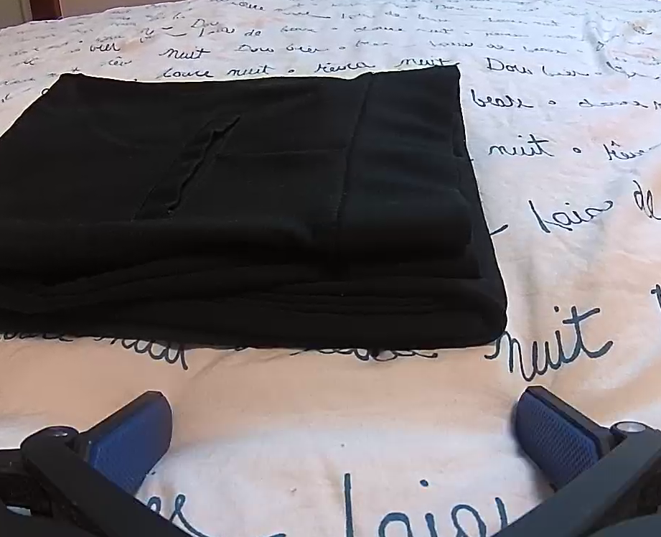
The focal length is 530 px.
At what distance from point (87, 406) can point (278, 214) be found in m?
0.08

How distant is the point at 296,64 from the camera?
376mm

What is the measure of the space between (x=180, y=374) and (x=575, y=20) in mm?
581

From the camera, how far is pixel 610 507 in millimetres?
63

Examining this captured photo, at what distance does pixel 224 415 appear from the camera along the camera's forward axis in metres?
0.14

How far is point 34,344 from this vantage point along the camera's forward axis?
16.0 centimetres

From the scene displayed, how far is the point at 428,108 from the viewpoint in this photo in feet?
0.74

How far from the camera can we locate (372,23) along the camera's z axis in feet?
1.59

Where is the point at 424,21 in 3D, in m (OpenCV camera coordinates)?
(0.093, -0.250, 0.497)

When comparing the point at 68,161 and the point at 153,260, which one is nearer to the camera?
the point at 153,260

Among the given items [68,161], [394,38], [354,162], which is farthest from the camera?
[394,38]

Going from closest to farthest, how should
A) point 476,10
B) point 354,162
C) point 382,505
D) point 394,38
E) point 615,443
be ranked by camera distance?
1. point 615,443
2. point 382,505
3. point 354,162
4. point 394,38
5. point 476,10

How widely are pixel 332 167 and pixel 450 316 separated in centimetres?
7.2

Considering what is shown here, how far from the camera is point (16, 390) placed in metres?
0.15

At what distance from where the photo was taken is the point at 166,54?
42.6cm

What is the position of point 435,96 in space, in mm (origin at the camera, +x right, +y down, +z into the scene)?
(47, -78, 232)

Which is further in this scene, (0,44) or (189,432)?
(0,44)

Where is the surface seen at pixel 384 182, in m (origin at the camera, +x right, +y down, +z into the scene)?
(0.018, -0.029, 0.181)

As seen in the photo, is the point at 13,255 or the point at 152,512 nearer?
the point at 152,512

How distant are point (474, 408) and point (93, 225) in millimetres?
130

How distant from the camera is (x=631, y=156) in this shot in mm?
245

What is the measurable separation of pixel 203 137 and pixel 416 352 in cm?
13.8

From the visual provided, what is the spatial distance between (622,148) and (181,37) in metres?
0.40
